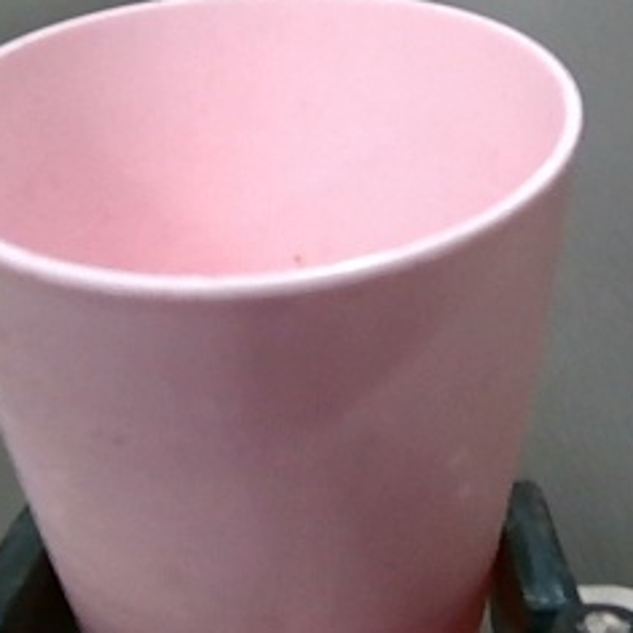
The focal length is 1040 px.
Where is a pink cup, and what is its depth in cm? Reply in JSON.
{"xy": [245, 232], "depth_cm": 15.3}
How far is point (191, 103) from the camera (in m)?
0.144
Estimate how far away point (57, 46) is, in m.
0.130
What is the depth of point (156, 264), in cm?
14.8
